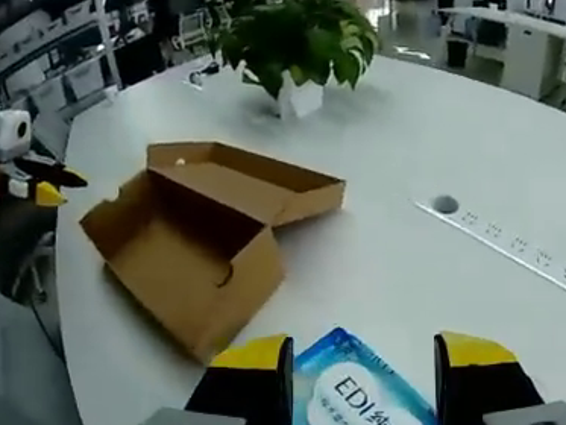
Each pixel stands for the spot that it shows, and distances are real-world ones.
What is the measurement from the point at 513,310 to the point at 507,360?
29.5 cm

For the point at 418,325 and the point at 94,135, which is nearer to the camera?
the point at 418,325

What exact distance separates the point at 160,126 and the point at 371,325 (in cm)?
84.2

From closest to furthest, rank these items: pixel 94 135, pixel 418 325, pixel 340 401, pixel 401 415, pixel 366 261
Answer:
pixel 401 415, pixel 340 401, pixel 418 325, pixel 366 261, pixel 94 135

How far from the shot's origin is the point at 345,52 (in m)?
0.592

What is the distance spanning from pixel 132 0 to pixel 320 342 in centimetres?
617.3

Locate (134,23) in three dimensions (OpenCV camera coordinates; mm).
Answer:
(-2828, -3138, 4478)

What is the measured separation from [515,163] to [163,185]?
0.631 m

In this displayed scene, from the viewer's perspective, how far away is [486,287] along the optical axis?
31.8 cm

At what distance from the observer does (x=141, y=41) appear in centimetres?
237.1

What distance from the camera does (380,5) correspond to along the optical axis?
481.7 cm

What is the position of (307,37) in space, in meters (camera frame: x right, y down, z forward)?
(0.033, -0.351, 0.578)

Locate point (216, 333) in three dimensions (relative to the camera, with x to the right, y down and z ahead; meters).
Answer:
(-0.075, 0.125, 0.318)

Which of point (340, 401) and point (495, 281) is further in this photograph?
point (495, 281)

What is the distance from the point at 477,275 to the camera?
33.5cm

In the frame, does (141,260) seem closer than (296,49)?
Yes

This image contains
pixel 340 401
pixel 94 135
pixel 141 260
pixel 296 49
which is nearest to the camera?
pixel 340 401

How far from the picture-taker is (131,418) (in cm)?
28.6

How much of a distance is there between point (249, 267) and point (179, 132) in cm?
61.6

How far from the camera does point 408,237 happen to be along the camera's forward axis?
40.7 centimetres

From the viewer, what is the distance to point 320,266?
0.404m

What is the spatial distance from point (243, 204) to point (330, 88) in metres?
0.621

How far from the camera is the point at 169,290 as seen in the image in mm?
418
